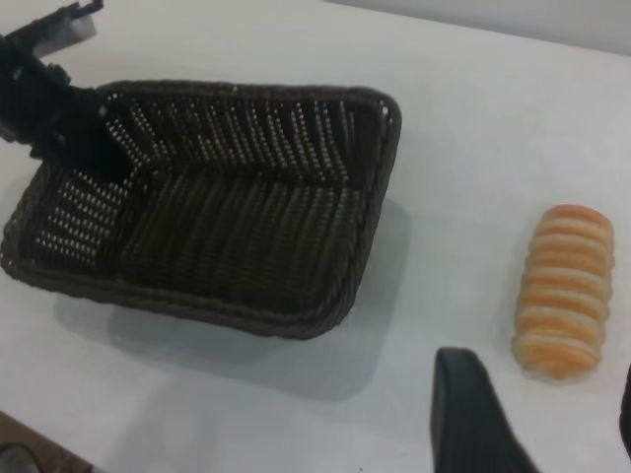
[request] To get to the bread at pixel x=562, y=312, what vertical direction in the photo does the basket at pixel x=240, y=224 need to move in?
[reply] down
[request] For the basket at pixel x=240, y=224 to end up at the bread, does it shift right or left?
[reply] right
